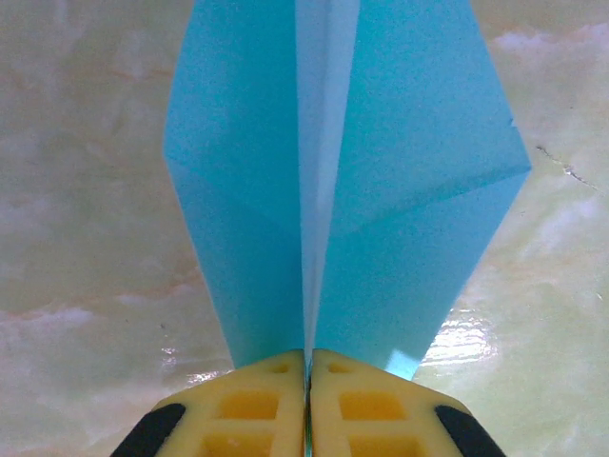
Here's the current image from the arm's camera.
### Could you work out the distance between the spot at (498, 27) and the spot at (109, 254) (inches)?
Roughly 5 inches.

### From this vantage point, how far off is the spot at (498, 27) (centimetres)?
It's 10 centimetres away.

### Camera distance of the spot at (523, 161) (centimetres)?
It's about 11 centimetres away.

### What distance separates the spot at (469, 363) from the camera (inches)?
It's 5 inches away.

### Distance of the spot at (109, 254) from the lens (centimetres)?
11 centimetres.

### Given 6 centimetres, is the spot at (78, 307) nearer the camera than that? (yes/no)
No

